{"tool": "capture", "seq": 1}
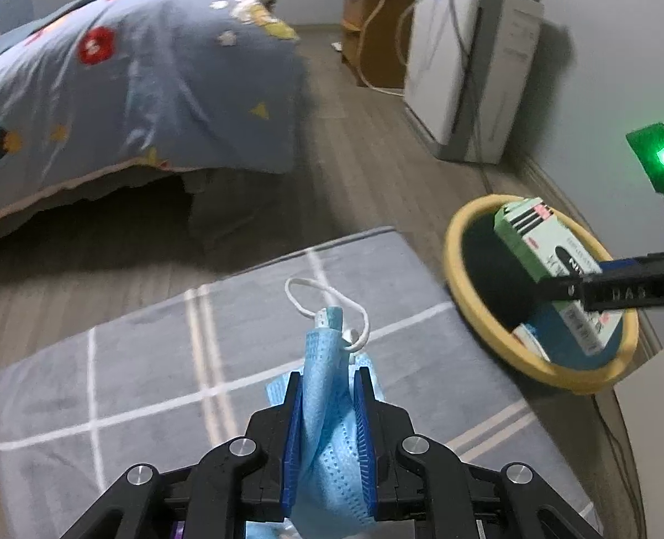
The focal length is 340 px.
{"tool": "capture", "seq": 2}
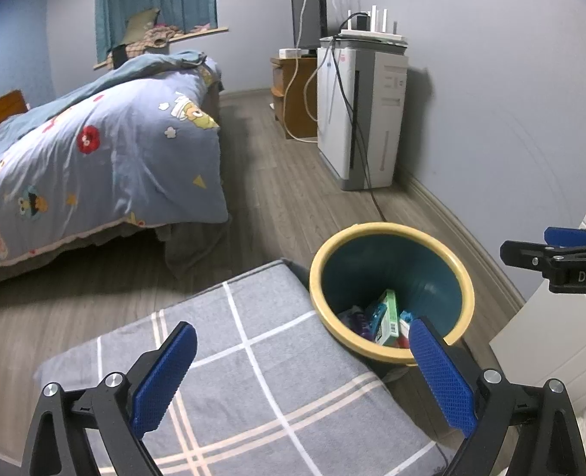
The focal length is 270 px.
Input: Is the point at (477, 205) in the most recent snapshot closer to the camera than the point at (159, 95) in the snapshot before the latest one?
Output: no
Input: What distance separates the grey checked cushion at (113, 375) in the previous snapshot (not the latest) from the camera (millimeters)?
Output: 259
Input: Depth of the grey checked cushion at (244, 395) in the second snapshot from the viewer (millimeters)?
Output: 287
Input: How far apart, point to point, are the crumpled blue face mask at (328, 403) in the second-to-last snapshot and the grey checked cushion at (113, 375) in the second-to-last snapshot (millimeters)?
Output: 264
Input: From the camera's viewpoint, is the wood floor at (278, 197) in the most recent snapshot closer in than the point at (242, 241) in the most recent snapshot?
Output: no
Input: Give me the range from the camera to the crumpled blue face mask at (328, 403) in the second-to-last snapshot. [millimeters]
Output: 102
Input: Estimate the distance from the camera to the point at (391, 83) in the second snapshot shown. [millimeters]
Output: 780
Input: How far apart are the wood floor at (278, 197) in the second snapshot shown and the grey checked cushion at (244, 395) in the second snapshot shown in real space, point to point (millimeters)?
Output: 830
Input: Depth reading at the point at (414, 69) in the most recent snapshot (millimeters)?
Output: 784
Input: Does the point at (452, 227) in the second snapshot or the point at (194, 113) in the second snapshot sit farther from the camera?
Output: point at (452, 227) in the second snapshot
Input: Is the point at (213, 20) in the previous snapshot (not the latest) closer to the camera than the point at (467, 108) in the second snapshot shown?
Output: yes
